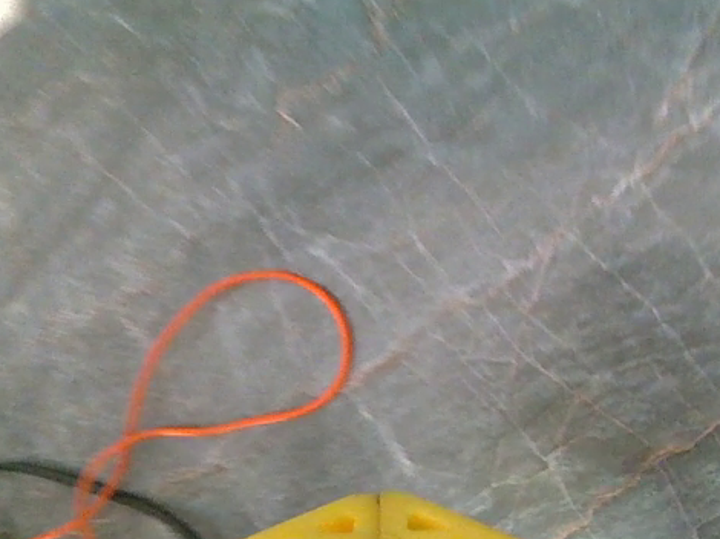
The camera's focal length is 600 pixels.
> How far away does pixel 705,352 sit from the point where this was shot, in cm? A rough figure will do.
11 cm, roughly.
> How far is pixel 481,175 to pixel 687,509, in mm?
It comes to 80 mm.
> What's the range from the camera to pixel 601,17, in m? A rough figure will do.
Roughly 0.12 m from the viewpoint.
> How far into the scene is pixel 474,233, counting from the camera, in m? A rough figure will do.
0.13 m.
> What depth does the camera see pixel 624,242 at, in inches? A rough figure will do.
Roughly 5 in.
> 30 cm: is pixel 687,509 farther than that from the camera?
no
